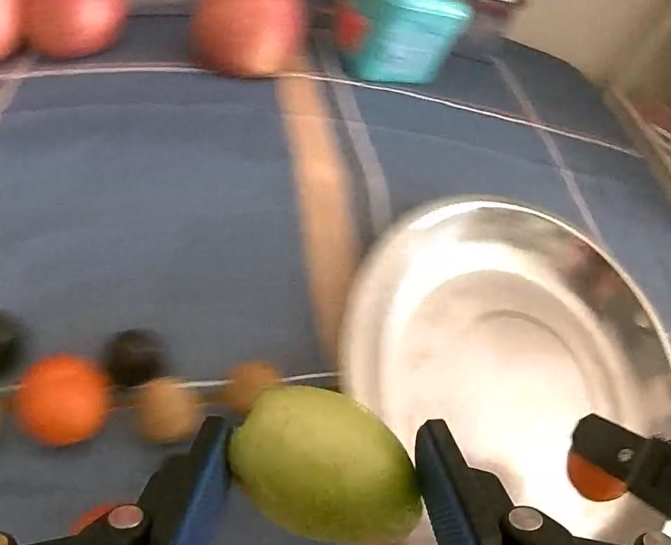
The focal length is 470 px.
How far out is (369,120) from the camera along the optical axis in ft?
0.998

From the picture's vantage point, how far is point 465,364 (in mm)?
234

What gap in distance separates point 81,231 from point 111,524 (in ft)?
0.576

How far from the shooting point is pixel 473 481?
86mm

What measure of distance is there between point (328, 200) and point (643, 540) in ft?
0.719

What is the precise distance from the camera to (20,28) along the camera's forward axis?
0.245 metres

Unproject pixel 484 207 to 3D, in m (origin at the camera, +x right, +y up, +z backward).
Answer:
(0.084, 0.037, -0.254)

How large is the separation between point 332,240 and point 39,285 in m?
0.149

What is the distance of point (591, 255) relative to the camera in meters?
0.272

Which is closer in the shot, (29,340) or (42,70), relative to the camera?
(29,340)

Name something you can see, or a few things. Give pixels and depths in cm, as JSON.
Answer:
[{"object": "blue checked tablecloth", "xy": [129, 196], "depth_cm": 22.3}, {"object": "teal box", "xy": [403, 32], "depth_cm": 30.2}, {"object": "green mango", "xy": [325, 466], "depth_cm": 9.9}]

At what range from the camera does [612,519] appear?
0.668 feet

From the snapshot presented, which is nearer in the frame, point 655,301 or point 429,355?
point 429,355

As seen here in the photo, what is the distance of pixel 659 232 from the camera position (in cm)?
37.8

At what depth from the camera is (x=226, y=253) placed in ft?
0.732

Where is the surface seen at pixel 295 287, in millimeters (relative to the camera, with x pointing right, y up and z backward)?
(-19, -7, -225)

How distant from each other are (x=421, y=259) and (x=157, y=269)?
131 millimetres

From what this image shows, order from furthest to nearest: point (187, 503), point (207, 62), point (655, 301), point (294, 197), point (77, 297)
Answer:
point (655, 301) > point (207, 62) > point (294, 197) > point (77, 297) > point (187, 503)
